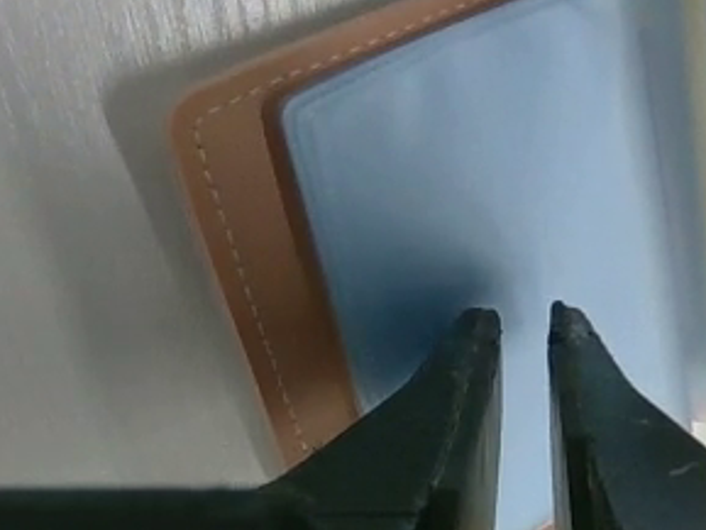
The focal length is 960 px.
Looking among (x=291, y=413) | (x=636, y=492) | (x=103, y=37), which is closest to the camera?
(x=636, y=492)

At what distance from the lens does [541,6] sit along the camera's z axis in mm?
140

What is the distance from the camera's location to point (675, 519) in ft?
0.226

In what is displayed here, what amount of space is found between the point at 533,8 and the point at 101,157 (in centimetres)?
6.5

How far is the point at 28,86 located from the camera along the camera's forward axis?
0.380ft

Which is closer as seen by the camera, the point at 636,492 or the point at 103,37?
the point at 636,492

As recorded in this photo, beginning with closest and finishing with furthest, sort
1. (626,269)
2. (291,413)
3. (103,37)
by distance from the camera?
(103,37) → (291,413) → (626,269)

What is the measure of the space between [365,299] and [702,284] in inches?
2.89

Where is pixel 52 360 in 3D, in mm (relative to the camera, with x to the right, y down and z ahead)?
(-37, 12, 127)

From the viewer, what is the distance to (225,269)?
0.129 meters

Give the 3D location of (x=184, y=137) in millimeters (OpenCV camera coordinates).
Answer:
(-20, -16, 122)

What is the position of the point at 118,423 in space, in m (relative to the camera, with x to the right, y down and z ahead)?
(-0.030, 0.021, 0.134)

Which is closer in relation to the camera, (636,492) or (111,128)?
(636,492)

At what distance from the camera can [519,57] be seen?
0.140 m

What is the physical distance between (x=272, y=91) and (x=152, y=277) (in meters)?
0.029

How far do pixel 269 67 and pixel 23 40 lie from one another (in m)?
0.029

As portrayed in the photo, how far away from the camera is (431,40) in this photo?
0.133 meters

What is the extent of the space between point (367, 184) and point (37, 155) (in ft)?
0.137

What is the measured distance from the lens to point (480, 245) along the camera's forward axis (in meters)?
0.147

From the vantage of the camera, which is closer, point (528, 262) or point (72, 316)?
point (72, 316)

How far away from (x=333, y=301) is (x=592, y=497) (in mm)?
64

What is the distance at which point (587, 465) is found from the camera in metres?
0.085

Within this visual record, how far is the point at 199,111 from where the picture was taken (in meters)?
0.122
